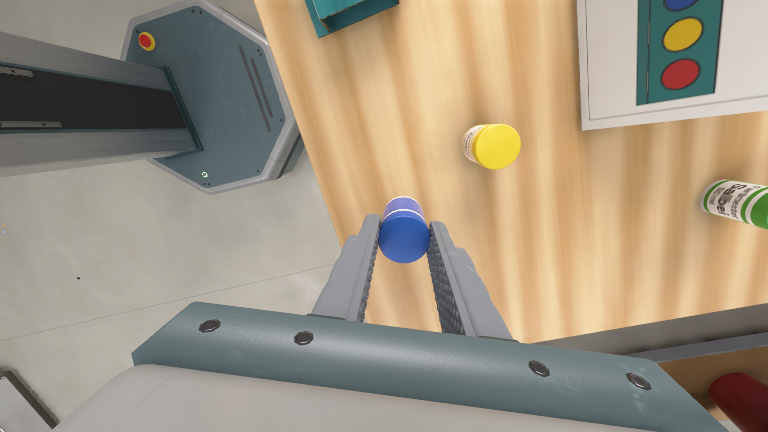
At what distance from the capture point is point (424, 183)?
0.298 metres

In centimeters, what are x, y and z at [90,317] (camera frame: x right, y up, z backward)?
(-158.7, -54.9, -147.8)

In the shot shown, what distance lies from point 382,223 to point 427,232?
33 millimetres

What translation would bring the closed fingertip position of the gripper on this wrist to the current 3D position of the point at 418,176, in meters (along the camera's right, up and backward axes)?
(0.022, 0.055, -0.088)

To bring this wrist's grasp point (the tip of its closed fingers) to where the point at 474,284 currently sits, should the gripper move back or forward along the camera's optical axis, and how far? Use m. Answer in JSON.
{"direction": "back", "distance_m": 0.086}

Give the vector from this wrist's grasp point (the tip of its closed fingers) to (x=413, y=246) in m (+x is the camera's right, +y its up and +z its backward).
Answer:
(0.006, -0.009, 0.014)

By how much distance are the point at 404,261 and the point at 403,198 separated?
0.059 metres

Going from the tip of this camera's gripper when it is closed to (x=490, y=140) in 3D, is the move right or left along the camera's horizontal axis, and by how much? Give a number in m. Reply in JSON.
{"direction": "right", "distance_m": 0.073}

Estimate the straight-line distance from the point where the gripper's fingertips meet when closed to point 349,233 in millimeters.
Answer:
127

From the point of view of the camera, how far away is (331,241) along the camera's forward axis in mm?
1259

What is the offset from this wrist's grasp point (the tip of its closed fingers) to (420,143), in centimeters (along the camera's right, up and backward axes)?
(2.3, 8.8, -7.8)

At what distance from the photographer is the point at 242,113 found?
2.803 feet

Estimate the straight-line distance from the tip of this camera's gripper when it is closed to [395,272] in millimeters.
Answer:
138

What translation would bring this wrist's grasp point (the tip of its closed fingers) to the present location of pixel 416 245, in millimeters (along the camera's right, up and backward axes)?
(8, -8, 14)

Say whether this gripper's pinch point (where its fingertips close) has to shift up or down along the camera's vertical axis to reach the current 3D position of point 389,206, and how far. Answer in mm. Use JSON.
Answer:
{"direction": "up", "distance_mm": 20}

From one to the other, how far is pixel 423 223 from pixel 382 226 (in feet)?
0.093

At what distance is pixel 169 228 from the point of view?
50.56 inches

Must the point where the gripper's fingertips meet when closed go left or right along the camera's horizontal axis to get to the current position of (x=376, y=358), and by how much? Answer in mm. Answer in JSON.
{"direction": "left", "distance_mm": 17}

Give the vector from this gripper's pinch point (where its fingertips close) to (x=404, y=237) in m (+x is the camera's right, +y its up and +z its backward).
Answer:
(-0.001, -0.003, 0.016)

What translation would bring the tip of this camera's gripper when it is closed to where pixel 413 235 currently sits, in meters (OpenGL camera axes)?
(0.006, -0.001, 0.016)
